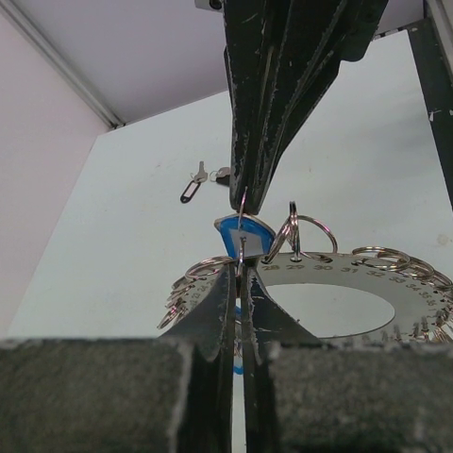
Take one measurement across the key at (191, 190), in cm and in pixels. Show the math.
True size ≈ 7.1 cm
Edge pixels: (184, 203), (204, 168)
Size in the image = √((204 − 184)² + (203 − 168)²) = 40 px
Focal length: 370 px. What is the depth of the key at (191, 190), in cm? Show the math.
Distance = focal length × true size ÷ size in the image = 370 × 7.1 ÷ 40 = 65.7 cm
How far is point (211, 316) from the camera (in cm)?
9.3
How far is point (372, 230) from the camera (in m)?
0.429
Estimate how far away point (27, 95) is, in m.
0.730
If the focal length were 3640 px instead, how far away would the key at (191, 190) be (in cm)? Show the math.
Distance = focal length × true size ÷ size in the image = 3640 × 7.1 ÷ 40 = 646.1 cm
